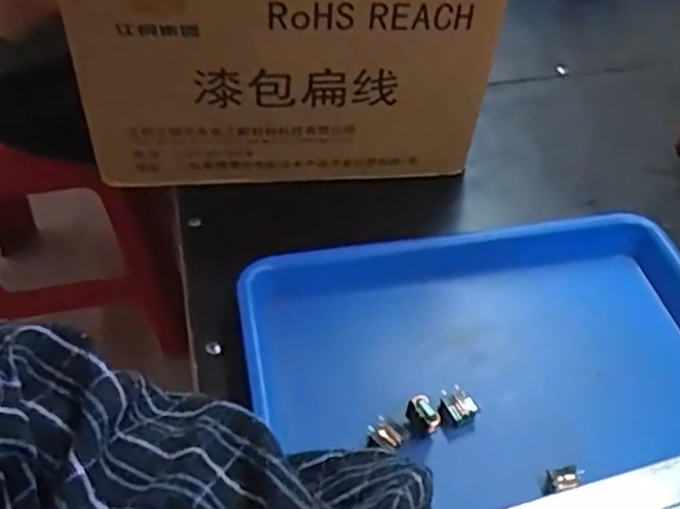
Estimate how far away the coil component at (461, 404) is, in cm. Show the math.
Edge pixels: (458, 386), (458, 427)
True size: about 2.7 cm
Size in the image = 427 - 386 = 41 px
Focal length: about 710 px
Distance = focal length * true size / size in the image = 710 * 2.7 / 41 = 46.8 cm
